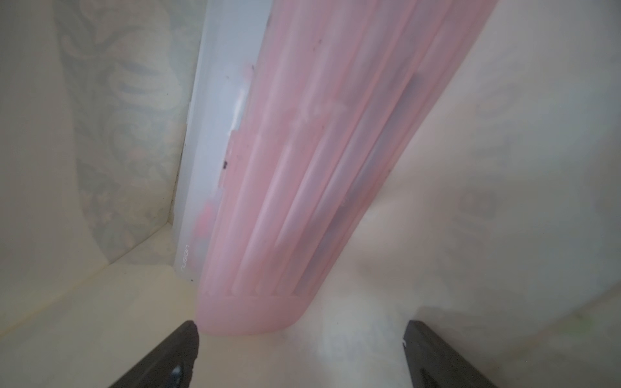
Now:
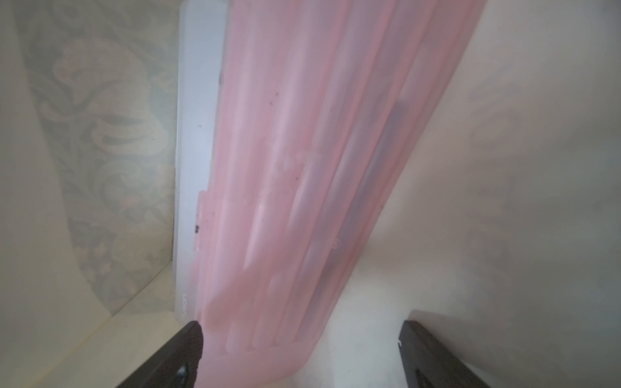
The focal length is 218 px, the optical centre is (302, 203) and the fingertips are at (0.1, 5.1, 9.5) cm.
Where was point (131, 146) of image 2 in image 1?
[144, 98]
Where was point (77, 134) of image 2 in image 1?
[94, 75]
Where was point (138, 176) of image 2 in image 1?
[148, 130]
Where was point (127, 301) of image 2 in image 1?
[124, 253]
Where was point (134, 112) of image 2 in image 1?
[153, 63]
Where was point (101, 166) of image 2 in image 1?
[113, 112]
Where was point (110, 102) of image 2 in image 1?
[130, 48]
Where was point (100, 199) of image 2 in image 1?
[108, 147]
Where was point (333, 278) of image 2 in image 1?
[336, 237]
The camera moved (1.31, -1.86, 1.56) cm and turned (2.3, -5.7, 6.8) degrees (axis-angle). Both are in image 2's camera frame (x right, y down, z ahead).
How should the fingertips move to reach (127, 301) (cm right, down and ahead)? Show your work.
Same point in image 1: (124, 253)
Lens distortion: small, but non-square pixels can throw off triangulation
Depth by eye ≈ 19.3 cm
Right of the camera ≈ -15.5 cm
Down from the camera ≈ 8.1 cm
Offset = (right, down, depth) − fingertips = (-15.5, 8.1, 19.3) − (0.1, 5.1, 9.5) = (-15.6, 3.0, 9.8) cm
Is that point where the fingertips would close? no
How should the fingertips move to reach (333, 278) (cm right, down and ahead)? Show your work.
Same point in image 1: (336, 237)
Lens distortion: small
With the camera's turn undone = (336, 237) rotated by (-2.3, 5.7, -6.8) degrees = (363, 241)
Disparity in y = 241 − 278 = -37 px
Pixels from centre = 241 − 203 = 38 px
Depth = (focal length × move down − pixels from centre × move ahead) / disparity = (218 × (-1.86) − 38 × 1.56) / (-37) = (-405.48 − 59.28) / (-37) = -464.76 / (-37) = 12.6 cm
Right of the camera ≈ 1.8 cm
Down from the camera ≈ 4.0 cm
Offset = (right, down, depth) − fingertips = (1.8, 4.0, 12.6) − (0.1, 5.1, 9.5) = (1.7, -1.1, 3.1) cm
Is that point where the fingertips would close? no
